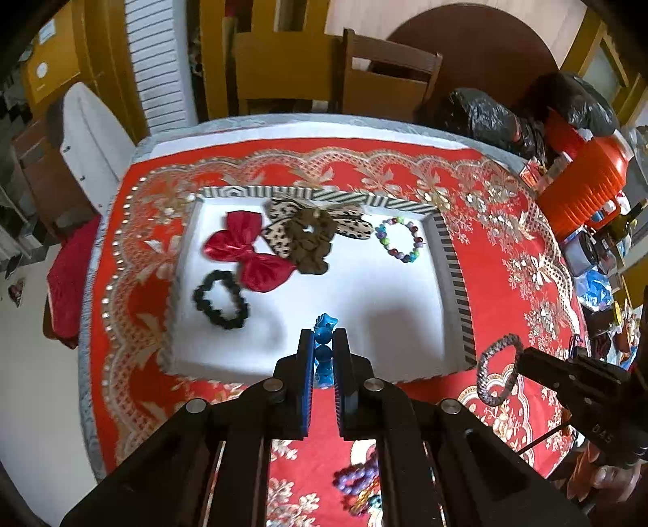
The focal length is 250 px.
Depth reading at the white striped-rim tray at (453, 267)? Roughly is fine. 29 cm
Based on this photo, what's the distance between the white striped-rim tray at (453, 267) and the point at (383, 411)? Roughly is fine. 28 cm
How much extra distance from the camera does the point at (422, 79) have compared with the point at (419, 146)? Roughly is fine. 23 cm
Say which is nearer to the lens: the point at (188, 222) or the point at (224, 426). the point at (224, 426)
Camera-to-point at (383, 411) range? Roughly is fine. 7 cm
